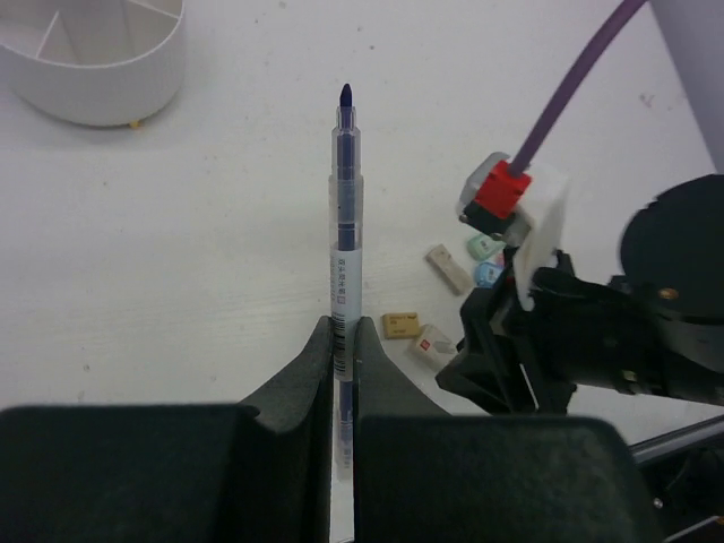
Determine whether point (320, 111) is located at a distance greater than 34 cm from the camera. yes
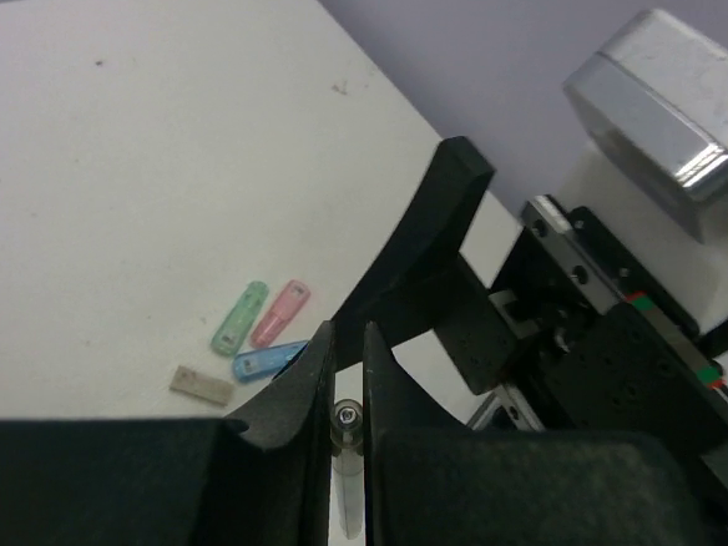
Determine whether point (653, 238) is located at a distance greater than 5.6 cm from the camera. yes
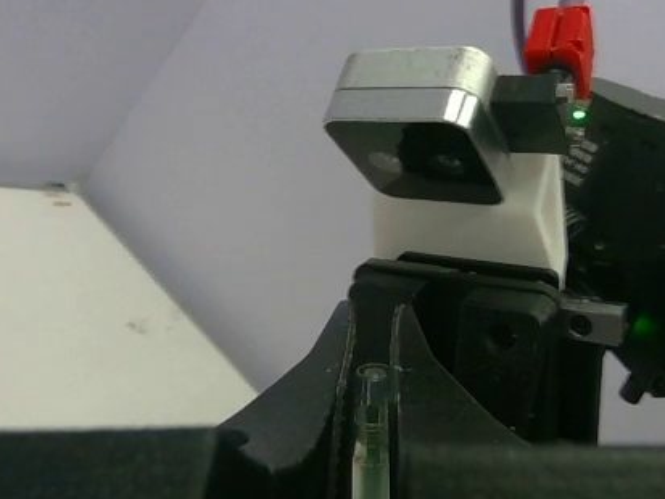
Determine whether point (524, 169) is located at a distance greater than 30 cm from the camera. no
